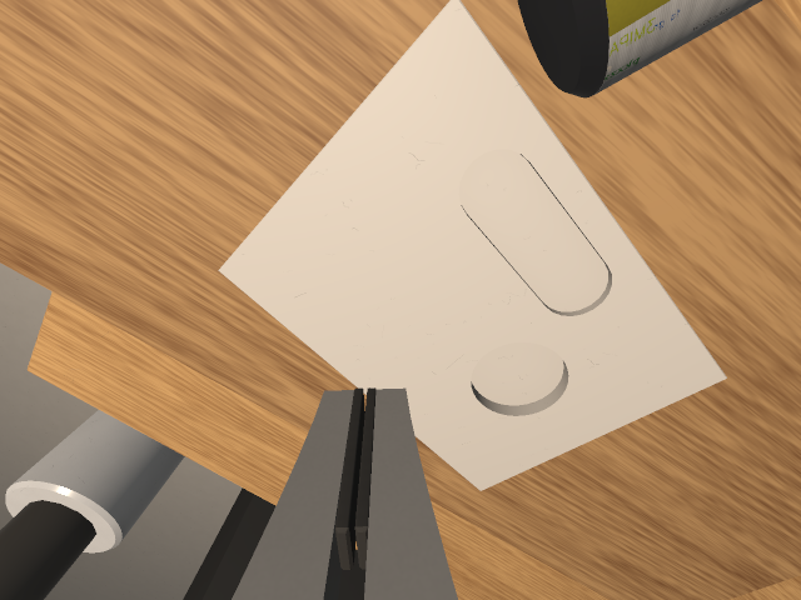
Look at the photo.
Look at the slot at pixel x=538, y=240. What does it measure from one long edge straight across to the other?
1.2 inches.

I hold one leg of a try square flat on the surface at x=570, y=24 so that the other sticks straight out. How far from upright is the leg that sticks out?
90 degrees.

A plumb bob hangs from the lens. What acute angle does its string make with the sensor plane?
62 degrees.

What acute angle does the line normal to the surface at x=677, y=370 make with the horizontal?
90 degrees.

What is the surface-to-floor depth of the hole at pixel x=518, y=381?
0.3 inches.

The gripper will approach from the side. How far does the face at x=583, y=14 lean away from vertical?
42 degrees.

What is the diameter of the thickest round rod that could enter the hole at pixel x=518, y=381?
1.9 inches.

